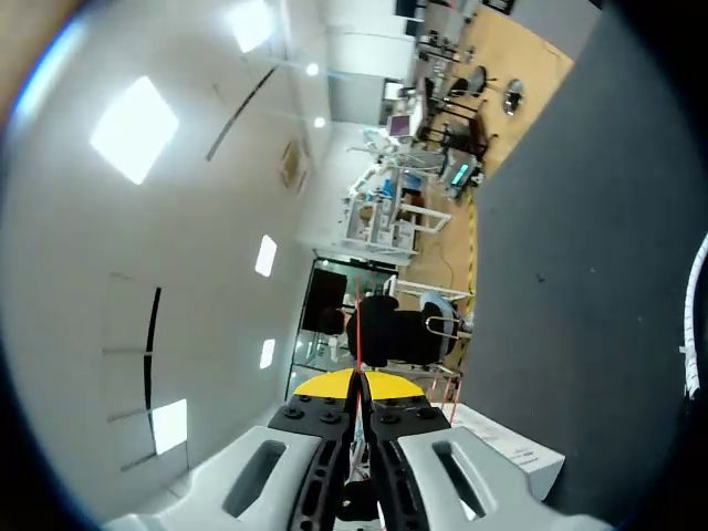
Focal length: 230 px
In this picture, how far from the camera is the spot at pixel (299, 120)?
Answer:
~3.40 m
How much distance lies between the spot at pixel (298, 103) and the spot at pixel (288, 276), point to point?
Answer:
~3.43 m
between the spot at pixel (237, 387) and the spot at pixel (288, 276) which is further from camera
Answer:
the spot at pixel (288, 276)
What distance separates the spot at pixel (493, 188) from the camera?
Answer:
~0.41 m
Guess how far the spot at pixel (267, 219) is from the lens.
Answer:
~3.38 m
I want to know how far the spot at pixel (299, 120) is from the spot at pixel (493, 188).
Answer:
~4.11 m
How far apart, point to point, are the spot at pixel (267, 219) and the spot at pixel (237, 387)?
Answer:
~2.82 m
